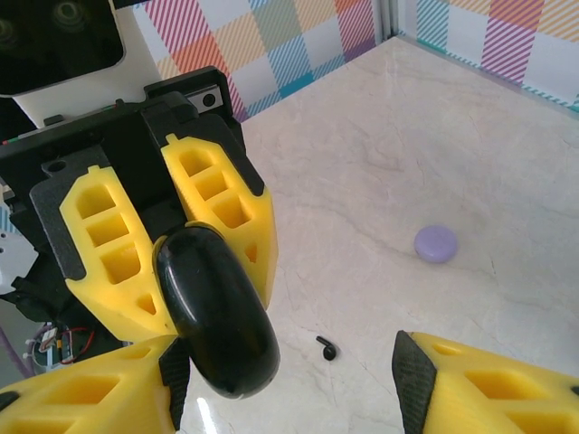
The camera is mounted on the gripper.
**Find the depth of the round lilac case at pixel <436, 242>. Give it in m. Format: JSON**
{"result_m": 0.441}

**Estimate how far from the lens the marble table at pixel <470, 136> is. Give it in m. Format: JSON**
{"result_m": 0.543}

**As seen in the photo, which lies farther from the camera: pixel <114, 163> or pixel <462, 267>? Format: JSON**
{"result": "pixel <462, 267>"}

